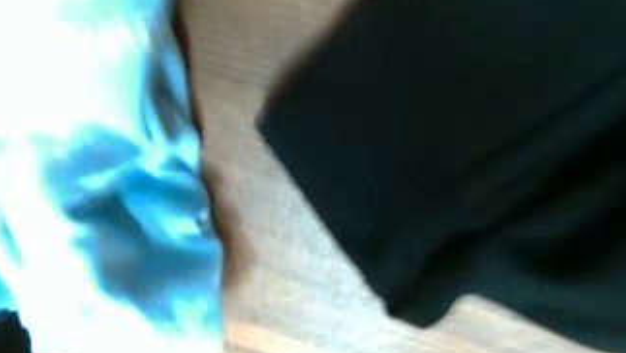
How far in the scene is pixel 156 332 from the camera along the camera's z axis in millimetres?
203

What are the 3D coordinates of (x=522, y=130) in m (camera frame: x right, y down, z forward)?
(0.058, -0.013, 0.171)

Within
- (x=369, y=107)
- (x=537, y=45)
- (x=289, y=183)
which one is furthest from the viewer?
(x=289, y=183)

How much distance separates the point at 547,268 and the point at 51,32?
156 mm

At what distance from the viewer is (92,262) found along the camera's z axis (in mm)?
189

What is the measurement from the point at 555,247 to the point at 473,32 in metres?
0.071

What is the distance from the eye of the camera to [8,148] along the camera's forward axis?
19.1 centimetres

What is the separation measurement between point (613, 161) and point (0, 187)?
0.180 m

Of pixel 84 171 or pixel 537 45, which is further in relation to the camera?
pixel 84 171

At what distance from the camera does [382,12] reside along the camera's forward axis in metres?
0.164

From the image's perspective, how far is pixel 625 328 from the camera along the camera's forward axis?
197mm

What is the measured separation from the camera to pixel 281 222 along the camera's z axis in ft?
0.693

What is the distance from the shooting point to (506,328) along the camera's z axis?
0.693 ft

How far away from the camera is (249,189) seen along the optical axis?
207mm

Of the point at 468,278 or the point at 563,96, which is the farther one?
the point at 468,278

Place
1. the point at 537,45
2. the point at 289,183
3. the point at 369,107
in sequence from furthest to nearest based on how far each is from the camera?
the point at 289,183 → the point at 369,107 → the point at 537,45

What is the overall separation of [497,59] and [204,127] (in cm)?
9.1

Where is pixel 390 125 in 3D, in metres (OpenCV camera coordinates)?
(0.023, -0.015, 0.181)

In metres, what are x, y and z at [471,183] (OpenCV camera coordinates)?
(0.047, 0.002, 0.183)

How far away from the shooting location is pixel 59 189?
7.30 inches

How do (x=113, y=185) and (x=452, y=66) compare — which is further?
(x=113, y=185)

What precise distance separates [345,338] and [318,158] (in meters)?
0.075

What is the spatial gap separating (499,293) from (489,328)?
0.73 inches
